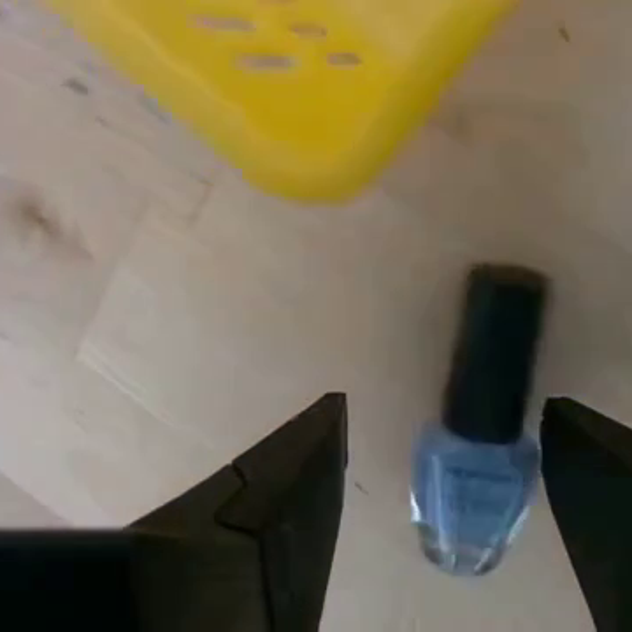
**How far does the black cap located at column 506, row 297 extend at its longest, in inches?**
1.4 in

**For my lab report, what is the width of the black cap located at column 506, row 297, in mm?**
15 mm

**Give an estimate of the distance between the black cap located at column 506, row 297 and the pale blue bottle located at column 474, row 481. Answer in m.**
0.038 m

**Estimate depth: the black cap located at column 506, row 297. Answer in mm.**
110 mm

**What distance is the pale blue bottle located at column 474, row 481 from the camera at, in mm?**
115 mm

